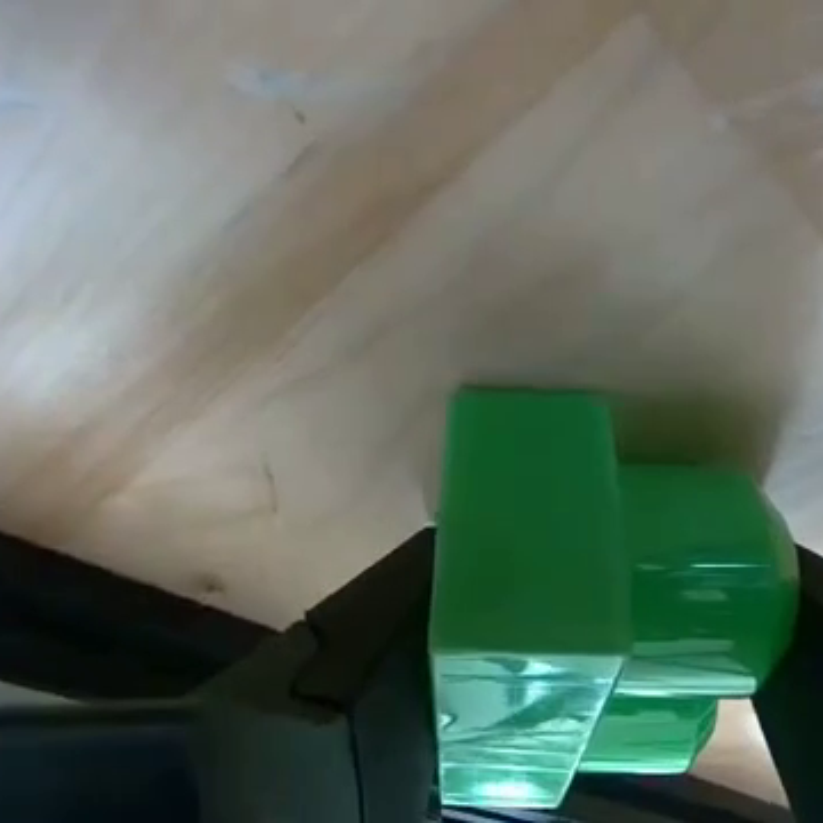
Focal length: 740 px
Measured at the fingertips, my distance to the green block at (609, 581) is 1.5 inches.
